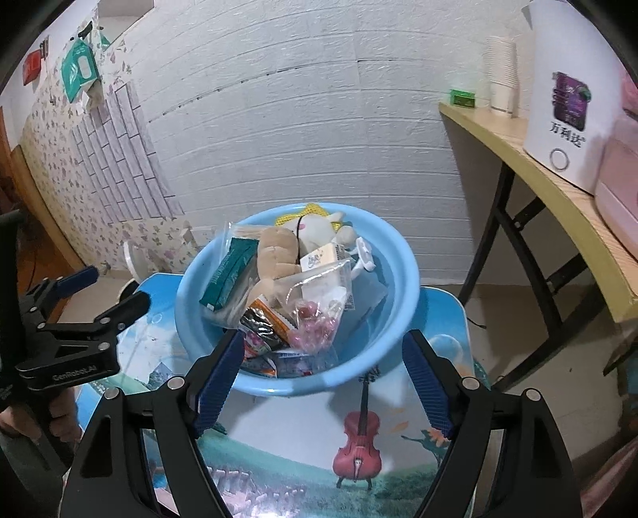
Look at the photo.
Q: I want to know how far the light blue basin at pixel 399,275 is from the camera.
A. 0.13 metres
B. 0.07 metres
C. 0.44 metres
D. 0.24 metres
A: D. 0.24 metres
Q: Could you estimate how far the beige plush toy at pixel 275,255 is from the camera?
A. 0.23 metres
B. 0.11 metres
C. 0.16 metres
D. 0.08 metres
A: A. 0.23 metres
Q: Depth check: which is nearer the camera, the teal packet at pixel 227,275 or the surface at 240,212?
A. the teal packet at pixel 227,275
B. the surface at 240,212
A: A. the teal packet at pixel 227,275
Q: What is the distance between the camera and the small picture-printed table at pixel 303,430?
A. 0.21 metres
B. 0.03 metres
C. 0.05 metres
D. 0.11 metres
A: A. 0.21 metres
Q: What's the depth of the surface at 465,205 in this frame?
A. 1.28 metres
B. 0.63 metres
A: B. 0.63 metres
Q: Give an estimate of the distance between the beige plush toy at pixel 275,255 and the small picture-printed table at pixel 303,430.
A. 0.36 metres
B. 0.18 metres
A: B. 0.18 metres
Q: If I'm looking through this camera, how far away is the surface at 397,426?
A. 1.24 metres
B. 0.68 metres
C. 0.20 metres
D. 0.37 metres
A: C. 0.20 metres
